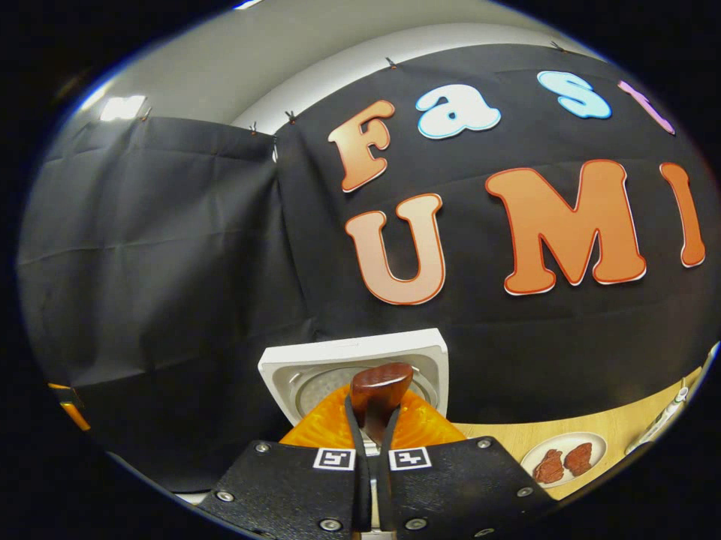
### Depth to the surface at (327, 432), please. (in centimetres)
Estimated at 7.9 centimetres.

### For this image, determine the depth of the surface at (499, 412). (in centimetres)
45.4 centimetres from the camera.

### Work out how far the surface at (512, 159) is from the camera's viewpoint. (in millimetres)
Maybe 422 millimetres.

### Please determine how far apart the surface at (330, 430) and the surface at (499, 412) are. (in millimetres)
The distance is about 640 millimetres.

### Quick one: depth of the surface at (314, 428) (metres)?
Maybe 0.082 metres.

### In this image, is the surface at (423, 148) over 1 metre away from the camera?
no

